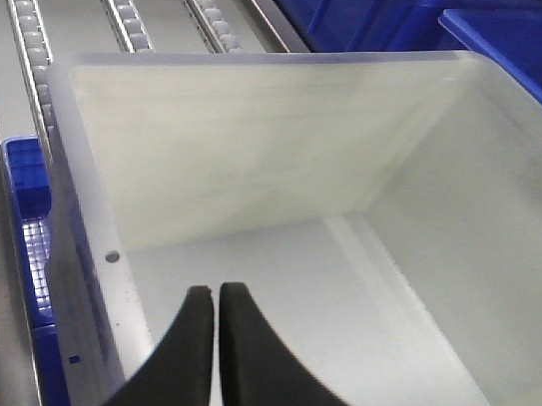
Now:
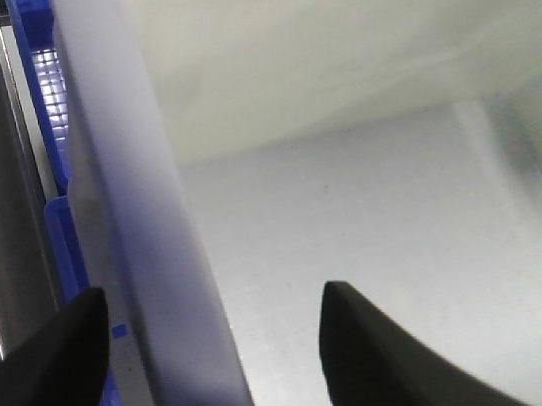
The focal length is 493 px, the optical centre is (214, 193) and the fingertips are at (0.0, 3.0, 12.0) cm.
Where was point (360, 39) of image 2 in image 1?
[224, 157]
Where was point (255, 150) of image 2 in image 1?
[181, 243]
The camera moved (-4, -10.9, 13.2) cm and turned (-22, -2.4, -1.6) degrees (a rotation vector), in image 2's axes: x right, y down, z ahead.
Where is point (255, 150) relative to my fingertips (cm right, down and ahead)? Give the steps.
Same point in image 1: (181, 243)
Lens distortion: small
With the camera's turn undone = (181, 243) rotated by (22, 2.4, 1.6) degrees = (202, 49)
Disparity in y = 49 - 150 = -101 px
Pixels from centre = 49 - 193 = -144 px
Depth = (focal length × move down - pixels from centre × move ahead) / disparity = (493 × (-10.9) - (-144) × 13.2) / (-101) = (-5373.7 - (-1900.8)) / (-101) = -3472.9 / (-101) = 34.4 cm
Right of the camera = (x - centre x) × depth / focal length = (255 - 214) × 34.4 / 493 = 2.9 cm
Down from the camera = (y - centre y) × depth / focal length = (150 - 193) × 34.4 / 493 = -3.0 cm
From the fingertips = (right, down, depth) - fingertips = (2.9, -3.0, 34.4) - (0.0, 3.0, 12.0) = (2.9, -6.0, 22.4) cm
Between the fingers? no
